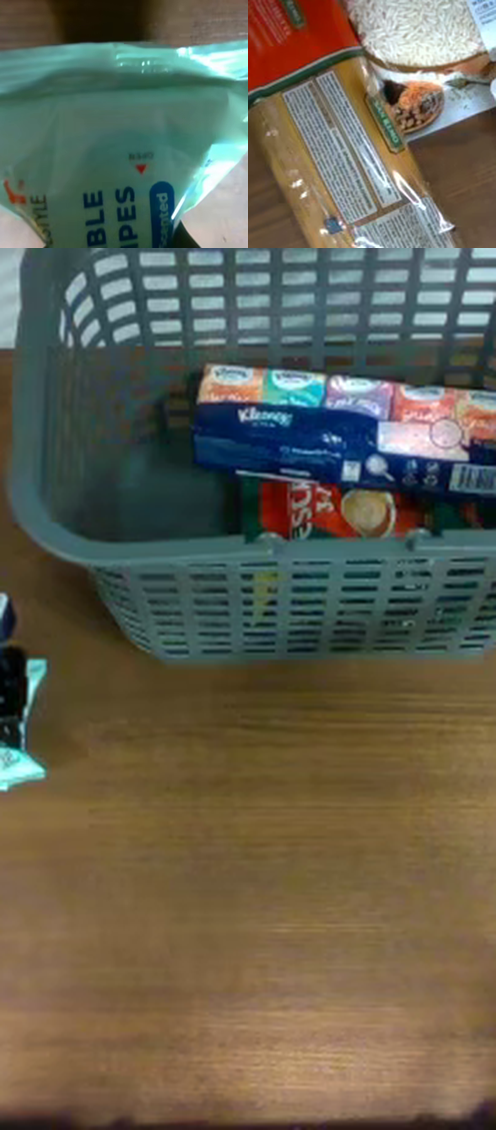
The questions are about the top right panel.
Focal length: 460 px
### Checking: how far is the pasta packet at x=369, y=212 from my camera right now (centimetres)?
23.8 centimetres

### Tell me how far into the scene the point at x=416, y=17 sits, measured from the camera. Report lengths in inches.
9.4 inches

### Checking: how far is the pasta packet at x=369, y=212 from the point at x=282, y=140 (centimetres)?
5.8 centimetres

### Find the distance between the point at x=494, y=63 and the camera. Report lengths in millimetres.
239 millimetres

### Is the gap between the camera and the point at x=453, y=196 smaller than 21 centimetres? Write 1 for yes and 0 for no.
0

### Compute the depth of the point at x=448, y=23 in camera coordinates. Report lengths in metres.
0.236 metres

